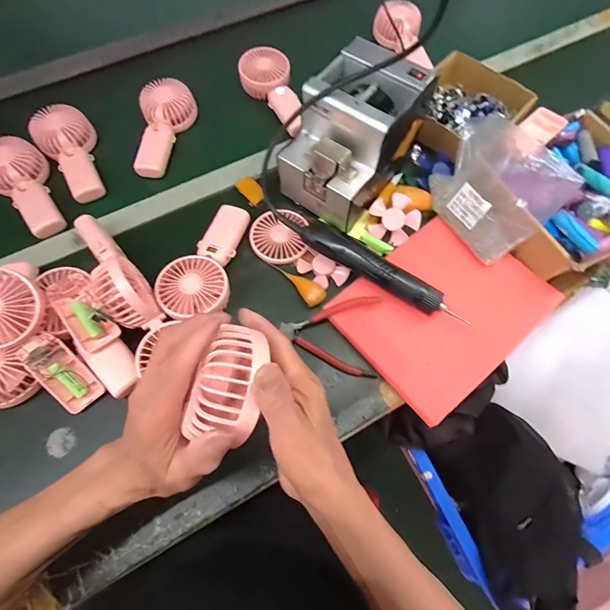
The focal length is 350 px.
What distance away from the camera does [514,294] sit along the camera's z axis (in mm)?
452

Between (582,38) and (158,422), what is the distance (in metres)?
0.952

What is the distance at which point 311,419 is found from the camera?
24.6cm

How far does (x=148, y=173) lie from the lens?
55.2cm

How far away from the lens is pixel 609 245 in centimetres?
44.2

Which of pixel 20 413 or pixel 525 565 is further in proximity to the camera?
pixel 525 565

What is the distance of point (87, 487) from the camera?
270mm

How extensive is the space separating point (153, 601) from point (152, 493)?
215mm

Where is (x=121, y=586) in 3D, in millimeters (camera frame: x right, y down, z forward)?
(-194, 298, 368)

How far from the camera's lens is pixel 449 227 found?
487 millimetres

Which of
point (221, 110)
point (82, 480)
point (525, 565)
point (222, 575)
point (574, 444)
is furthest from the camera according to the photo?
point (221, 110)

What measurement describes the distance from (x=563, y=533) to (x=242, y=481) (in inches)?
18.16

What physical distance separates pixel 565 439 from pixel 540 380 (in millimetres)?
101

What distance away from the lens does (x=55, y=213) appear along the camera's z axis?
1.814 ft

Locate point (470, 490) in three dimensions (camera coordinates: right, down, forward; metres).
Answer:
(0.278, 0.314, 0.587)

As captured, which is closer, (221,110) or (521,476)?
(521,476)

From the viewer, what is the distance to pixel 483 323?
442 millimetres

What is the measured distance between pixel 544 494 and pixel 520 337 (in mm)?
261

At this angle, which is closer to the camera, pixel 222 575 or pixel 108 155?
pixel 222 575

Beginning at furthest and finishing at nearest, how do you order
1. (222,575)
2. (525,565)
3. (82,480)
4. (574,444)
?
(574,444) > (525,565) > (222,575) > (82,480)

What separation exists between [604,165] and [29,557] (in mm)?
768

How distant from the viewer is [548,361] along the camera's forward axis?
624 millimetres

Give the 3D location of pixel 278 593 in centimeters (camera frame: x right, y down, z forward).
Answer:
(-3.0, 33.0, 39.9)
